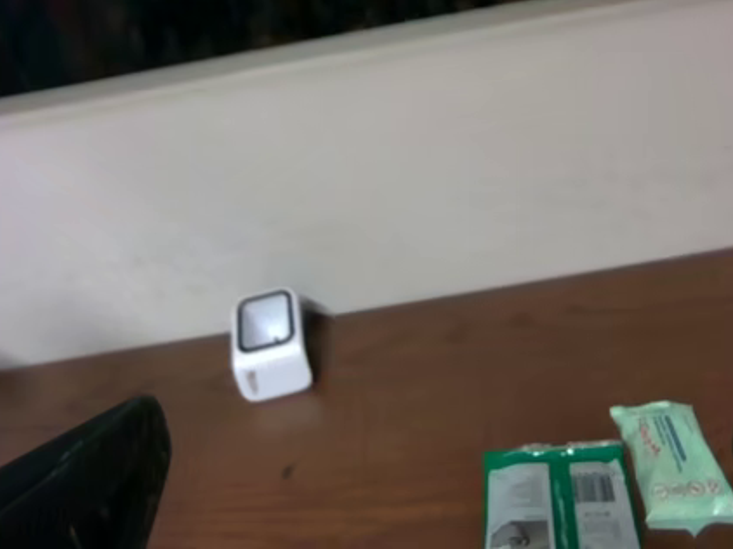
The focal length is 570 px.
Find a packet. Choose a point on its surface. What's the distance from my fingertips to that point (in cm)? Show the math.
Where the fingertips would meet: at (440, 440), depth ≈ 9.5 cm
Packet: at (556, 487), depth ≈ 52.5 cm
Ahead = object depth - fingertip depth = 52.5 - 9.5 = 43.0 cm
Right of the fingertips ≈ 10.8 cm
Down from the fingertips ≈ 20.2 cm
Distance = √(ahead² + right² + down²) = √(43.0² + 10.8² + 20.2²) = 48.7 cm
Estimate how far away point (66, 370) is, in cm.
83.0
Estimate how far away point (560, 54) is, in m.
0.676
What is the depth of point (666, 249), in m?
0.822
